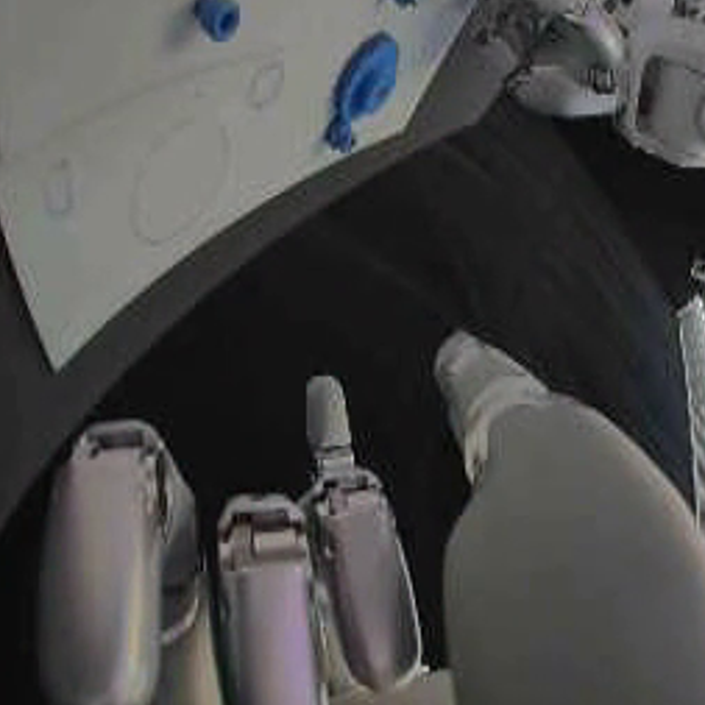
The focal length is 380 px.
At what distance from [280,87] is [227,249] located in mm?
117

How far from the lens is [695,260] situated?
186.4cm

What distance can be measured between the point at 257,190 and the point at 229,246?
4.9 centimetres

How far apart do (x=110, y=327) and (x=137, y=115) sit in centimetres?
11.4

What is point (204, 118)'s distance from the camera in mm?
175

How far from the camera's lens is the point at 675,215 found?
1879 millimetres

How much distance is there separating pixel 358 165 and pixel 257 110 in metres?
0.214

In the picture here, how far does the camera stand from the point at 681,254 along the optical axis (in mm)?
1900

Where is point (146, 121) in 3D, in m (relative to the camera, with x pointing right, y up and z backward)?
(-0.089, 0.081, -0.146)

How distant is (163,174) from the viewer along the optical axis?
0.573 feet

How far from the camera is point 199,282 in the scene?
285mm

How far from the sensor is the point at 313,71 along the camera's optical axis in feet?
0.713

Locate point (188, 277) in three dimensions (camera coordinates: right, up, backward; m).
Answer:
(-0.119, 0.047, -0.267)

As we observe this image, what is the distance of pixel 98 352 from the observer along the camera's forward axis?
0.215m

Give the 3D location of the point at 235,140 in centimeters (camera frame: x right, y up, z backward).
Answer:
(-6.8, 9.7, -20.6)

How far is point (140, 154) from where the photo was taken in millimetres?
155
